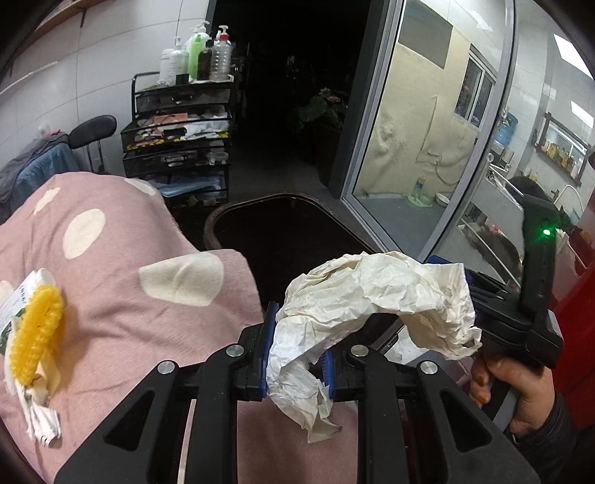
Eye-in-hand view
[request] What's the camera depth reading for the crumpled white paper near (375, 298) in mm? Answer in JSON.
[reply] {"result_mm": 88}
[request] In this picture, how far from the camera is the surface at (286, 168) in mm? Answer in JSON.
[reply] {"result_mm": 2090}
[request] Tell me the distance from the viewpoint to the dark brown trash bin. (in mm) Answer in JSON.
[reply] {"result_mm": 318}
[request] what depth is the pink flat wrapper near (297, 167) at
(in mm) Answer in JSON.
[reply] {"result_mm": null}
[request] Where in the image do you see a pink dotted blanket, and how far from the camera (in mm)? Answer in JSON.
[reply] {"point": [122, 298], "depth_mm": 119}
